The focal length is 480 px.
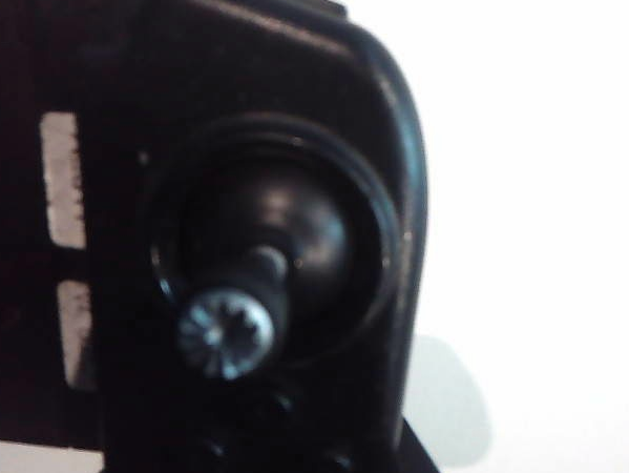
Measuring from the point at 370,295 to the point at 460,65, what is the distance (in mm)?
48

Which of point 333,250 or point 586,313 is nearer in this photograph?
point 333,250

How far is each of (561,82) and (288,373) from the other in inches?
2.78

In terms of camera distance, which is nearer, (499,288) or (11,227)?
(11,227)

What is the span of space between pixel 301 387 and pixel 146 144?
1.58 inches

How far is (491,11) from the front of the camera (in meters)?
0.083

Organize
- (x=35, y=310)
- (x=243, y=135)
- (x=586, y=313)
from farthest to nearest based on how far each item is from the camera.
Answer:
(x=586, y=313) → (x=35, y=310) → (x=243, y=135)

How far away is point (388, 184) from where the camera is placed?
62 millimetres

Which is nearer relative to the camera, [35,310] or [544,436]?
[35,310]

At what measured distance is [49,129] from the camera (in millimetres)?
70

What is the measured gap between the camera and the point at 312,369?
0.070 m

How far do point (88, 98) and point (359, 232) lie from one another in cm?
4.0

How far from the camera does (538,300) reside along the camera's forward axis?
102mm

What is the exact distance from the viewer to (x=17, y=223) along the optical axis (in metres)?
0.078

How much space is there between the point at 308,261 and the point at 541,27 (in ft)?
0.199

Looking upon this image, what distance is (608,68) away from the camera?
8.5 cm

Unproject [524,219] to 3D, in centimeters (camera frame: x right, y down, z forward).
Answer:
(4.2, -0.4, 9.6)

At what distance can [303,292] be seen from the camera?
66 millimetres

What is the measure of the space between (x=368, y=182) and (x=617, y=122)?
0.191 ft

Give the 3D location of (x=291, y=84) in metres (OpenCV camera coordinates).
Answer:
(-0.003, -0.019, 0.059)

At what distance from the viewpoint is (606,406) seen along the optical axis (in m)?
0.109

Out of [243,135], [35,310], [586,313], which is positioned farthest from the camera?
[586,313]

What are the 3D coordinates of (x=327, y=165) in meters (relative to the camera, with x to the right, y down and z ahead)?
(0.002, -0.009, 0.061)
